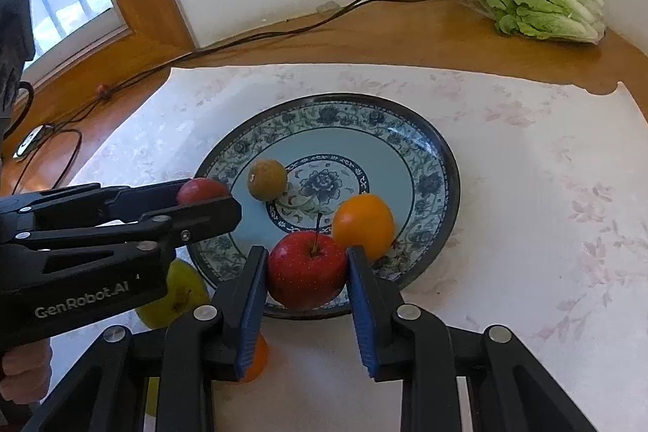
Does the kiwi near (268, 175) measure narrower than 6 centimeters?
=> Yes.
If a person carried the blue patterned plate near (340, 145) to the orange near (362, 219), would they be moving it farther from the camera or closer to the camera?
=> Closer.
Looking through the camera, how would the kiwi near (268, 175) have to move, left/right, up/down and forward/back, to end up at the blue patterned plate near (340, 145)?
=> 4.8 centimeters to the right, 2.2 centimeters up, 3.5 centimeters forward.
